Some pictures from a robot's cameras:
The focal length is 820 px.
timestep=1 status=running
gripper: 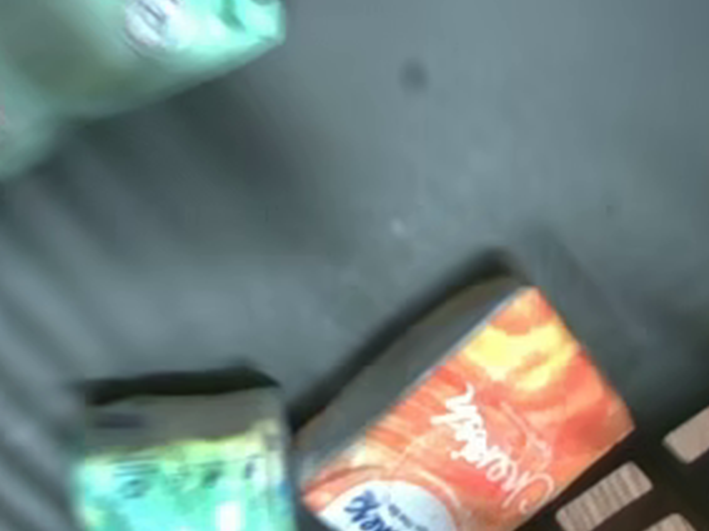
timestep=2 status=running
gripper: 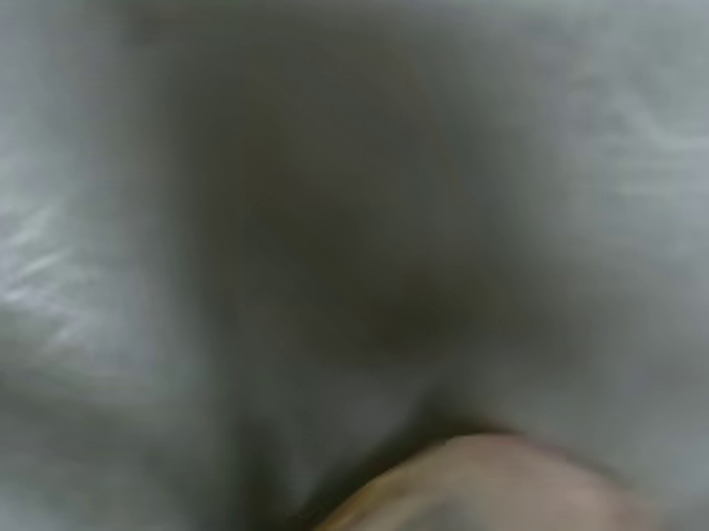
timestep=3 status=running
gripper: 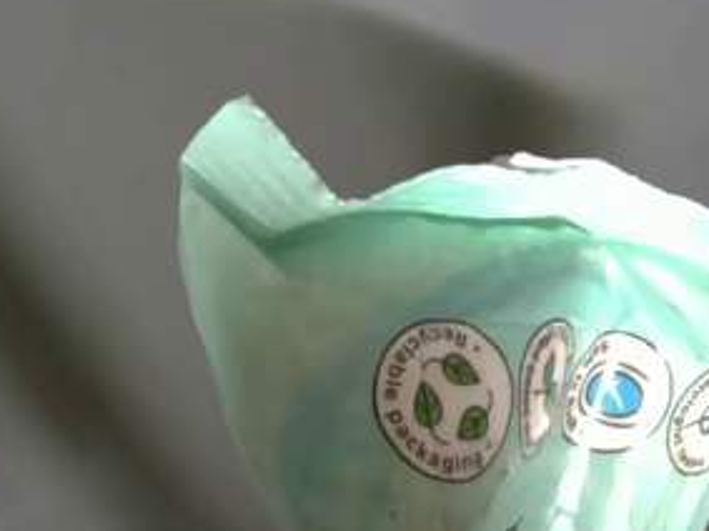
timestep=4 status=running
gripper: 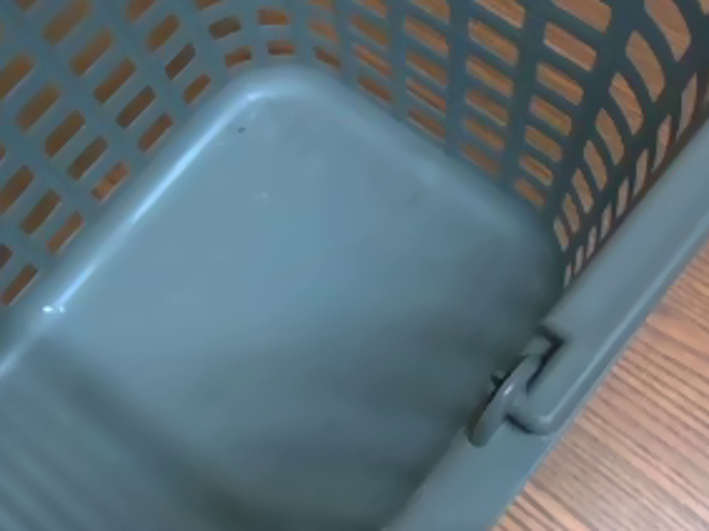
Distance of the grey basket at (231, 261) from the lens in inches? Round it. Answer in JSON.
{"value_in": 18}
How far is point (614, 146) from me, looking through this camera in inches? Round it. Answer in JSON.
{"value_in": 12}
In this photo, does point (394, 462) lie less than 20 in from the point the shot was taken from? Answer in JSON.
{"value": true}
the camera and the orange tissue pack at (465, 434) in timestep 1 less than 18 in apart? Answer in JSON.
{"value": true}
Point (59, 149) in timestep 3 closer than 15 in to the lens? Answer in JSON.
{"value": true}
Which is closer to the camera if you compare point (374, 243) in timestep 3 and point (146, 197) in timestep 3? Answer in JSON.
{"value": "point (374, 243) in timestep 3"}
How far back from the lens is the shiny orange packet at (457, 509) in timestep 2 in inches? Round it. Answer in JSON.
{"value_in": 3}
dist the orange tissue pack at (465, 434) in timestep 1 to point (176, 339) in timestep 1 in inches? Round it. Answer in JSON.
{"value_in": 3}
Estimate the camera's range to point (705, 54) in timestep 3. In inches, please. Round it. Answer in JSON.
{"value_in": 7}
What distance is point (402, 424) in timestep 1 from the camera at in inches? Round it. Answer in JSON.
{"value_in": 8}
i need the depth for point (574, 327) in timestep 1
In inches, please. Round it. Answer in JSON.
{"value_in": 9}
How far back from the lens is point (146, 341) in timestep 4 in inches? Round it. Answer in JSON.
{"value_in": 17}
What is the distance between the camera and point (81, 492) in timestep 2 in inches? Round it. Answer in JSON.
{"value_in": 4}
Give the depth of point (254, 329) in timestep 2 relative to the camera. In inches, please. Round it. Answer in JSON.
{"value_in": 3}
